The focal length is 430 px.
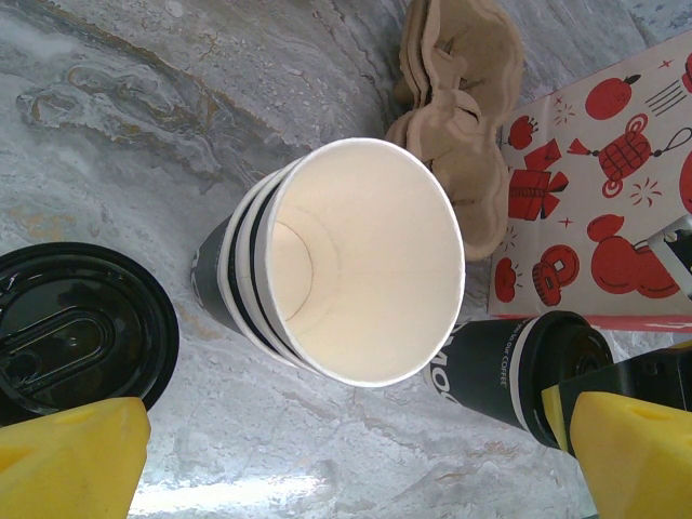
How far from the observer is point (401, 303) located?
19.2 centimetres

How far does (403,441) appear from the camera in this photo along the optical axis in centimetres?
33.5

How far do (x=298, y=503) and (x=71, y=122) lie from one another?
0.270 m

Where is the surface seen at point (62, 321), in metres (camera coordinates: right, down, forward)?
(-0.132, 0.028, 0.191)

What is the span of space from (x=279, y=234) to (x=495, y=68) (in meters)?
0.247

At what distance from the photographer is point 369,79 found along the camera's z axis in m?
0.344

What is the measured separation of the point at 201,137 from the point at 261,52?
7.9 centimetres

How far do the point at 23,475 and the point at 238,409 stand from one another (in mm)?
213

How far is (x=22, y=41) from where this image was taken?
21.6 cm

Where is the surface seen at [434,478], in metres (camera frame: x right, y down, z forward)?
(0.069, 0.181, 0.350)

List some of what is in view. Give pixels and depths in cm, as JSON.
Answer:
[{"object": "loose lid", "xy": [77, 335], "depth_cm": 19.5}, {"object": "red-printed box", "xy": [606, 204], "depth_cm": 32.0}]

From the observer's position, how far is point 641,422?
7.3cm

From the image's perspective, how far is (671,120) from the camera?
29.3 cm

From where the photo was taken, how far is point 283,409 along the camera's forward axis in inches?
11.07

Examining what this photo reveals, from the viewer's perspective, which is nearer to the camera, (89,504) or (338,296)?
(89,504)

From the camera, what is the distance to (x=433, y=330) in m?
0.170

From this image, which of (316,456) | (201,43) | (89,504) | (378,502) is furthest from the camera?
(378,502)

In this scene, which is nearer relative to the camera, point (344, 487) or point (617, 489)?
point (617, 489)
